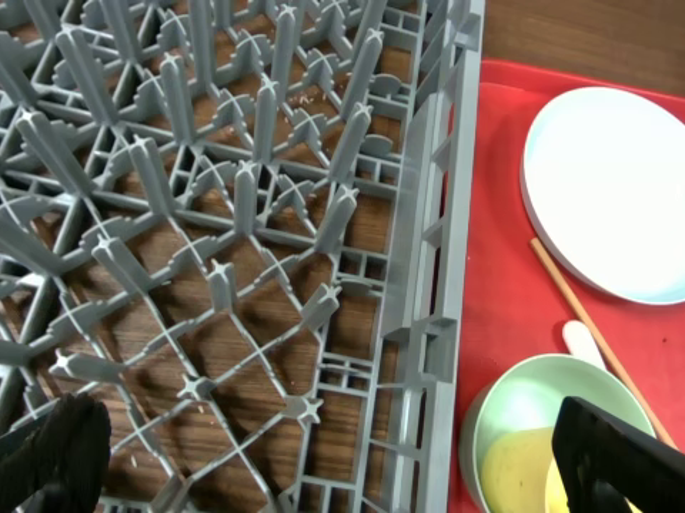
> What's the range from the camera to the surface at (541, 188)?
approx. 36.6 cm
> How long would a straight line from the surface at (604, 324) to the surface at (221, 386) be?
approx. 27.7 cm
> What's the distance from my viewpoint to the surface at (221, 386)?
approx. 27.8 cm
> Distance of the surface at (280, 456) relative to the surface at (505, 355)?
approx. 16.6 cm
